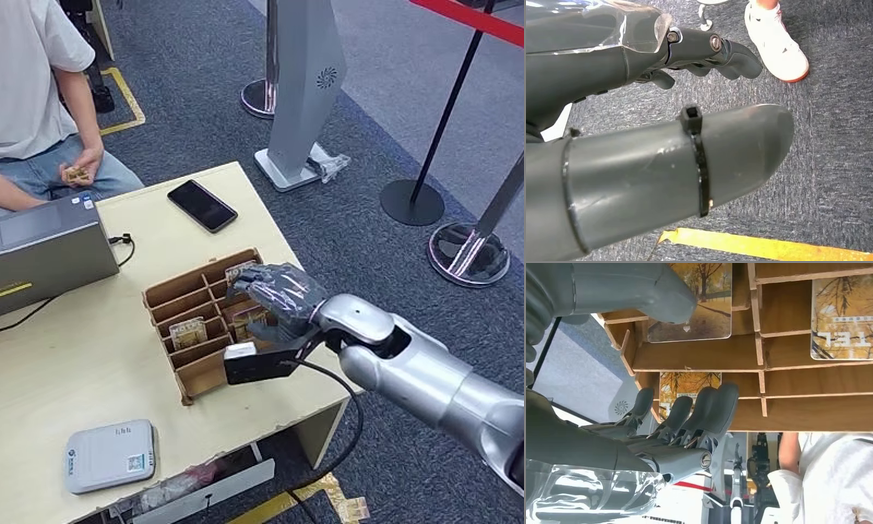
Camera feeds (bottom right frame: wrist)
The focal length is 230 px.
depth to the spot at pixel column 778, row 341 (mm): 174
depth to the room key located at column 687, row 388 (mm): 197
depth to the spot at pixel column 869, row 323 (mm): 132
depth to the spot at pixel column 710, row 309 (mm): 144
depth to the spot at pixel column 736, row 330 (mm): 180
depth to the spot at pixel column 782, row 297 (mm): 160
